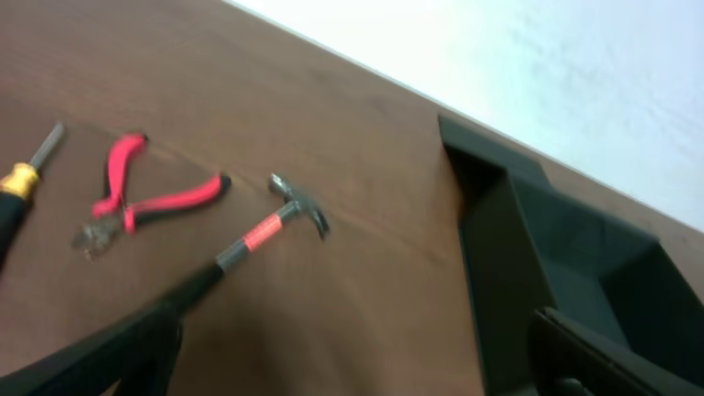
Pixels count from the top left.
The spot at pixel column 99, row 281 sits 19.9 centimetres from the camera.
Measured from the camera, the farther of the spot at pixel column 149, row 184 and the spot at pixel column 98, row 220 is the spot at pixel column 149, row 184.
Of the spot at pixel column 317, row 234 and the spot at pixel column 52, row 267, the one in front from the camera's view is the spot at pixel column 52, row 267.
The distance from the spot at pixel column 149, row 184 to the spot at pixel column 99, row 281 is 8.0 centimetres.
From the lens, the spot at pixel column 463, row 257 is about 34.6 centimetres away.
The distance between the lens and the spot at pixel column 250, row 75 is 40.8 centimetres.
